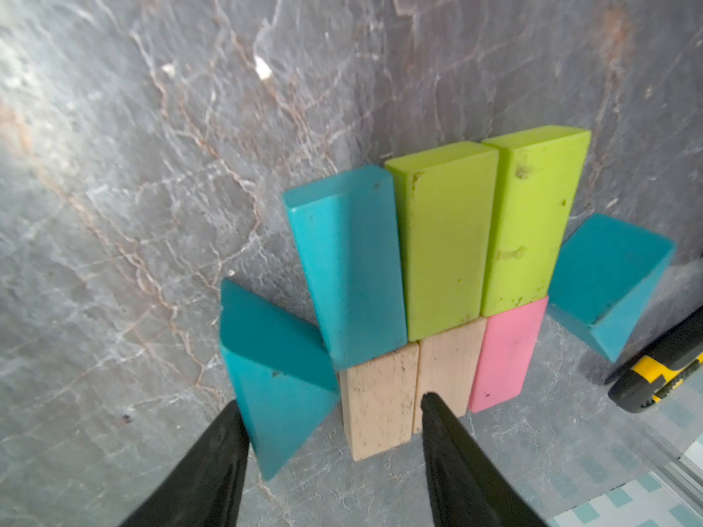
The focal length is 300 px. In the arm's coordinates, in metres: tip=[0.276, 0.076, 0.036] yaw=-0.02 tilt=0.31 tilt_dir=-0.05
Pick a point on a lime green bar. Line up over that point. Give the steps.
Lime green bar: at (541, 154)
Where the gripper would land: (312, 358)
Gap right in the image ~ 0.068 m
Gap up in the image ~ 0.073 m
Image right, in the arm's axes = (cos(yaw), sin(yaw)) = (cos(-0.02), sin(-0.02)) = (1.000, -0.020)
Image up, in the arm's axes = (-sin(yaw), cos(yaw)) = (0.020, 1.000)
Move = gap right * image right + gap up * image up = 0.068 * (1.000, -0.020) + 0.073 * (0.020, 1.000) = (0.069, 0.072) m
Goal = tip + move = (0.276, 0.076) + (0.069, 0.072) = (0.345, 0.148) m
Distance to move = sqrt(0.069**2 + 0.072**2) = 0.100 m
Lined up already (within 0.02 m)? 0.100 >= 0.02, so no
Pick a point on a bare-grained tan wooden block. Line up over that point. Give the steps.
Bare-grained tan wooden block: at (378, 385)
Where the gripper would land: (312, 358)
Gap right in the image ~ 0.023 m
Gap up in the image ~ -0.006 m
Image right, in the arm's axes = (cos(yaw), sin(yaw)) = (cos(-0.02), sin(-0.02)) = (1.000, -0.020)
Image up, in the arm's axes = (-sin(yaw), cos(yaw)) = (0.020, 1.000)
Move = gap right * image right + gap up * image up = 0.023 * (1.000, -0.020) + (-0.006) * (0.020, 1.000) = (0.023, -0.006) m
Goal = tip + move = (0.276, 0.076) + (0.023, -0.006) = (0.299, 0.070) m
Distance to move = sqrt(0.023**2 + (-0.006)**2) = 0.024 m
Lined up already (within 0.02 m)? 0.024 >= 0.02, so no
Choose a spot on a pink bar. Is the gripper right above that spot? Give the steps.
Pink bar: at (512, 330)
Where the gripper would land: (312, 358)
Gap right in the image ~ 0.083 m
Gap up in the image ~ 0.007 m
Image right, in the arm's axes = (cos(yaw), sin(yaw)) = (cos(-0.02), sin(-0.02)) = (1.000, -0.020)
Image up, in the arm's axes = (-sin(yaw), cos(yaw)) = (0.020, 1.000)
Move = gap right * image right + gap up * image up = 0.083 * (1.000, -0.020) + 0.007 * (0.020, 1.000) = (0.083, 0.005) m
Goal = tip + move = (0.276, 0.076) + (0.083, 0.005) = (0.359, 0.081) m
Distance to move = sqrt(0.083**2 + 0.005**2) = 0.083 m
Lined up (within 0.02 m)? 0.083 >= 0.02, so no
